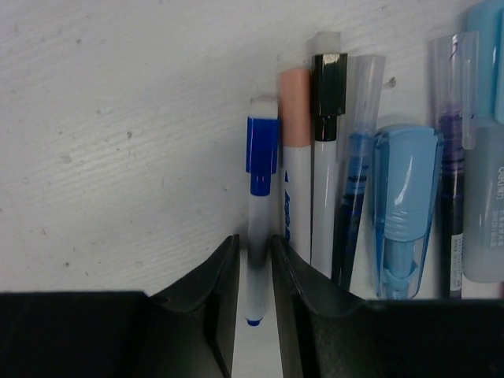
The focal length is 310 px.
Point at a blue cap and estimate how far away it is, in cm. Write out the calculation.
Location: (408, 150)
Opposite edges: (371, 208), (431, 215)
Span in the image = √((431 - 371)² + (215 - 208)²) = 60 px
Real span ≈ 2.5 cm
Depth = focal length · real span / span in the image = 310 · 2.5 / 60 = 12.9 cm
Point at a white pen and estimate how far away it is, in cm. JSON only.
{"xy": [263, 124], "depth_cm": 12.3}
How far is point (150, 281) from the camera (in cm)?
15.9
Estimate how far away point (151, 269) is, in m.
0.156
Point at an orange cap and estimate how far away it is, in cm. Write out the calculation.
Location: (294, 80)
Opposite edges: (294, 68), (295, 146)
Span in the image = √((295 - 294)² + (146 - 68)²) = 78 px
Real span ≈ 3.0 cm
Depth = focal length · real span / span in the image = 310 · 3.0 / 78 = 11.9 cm
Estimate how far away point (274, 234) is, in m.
0.147
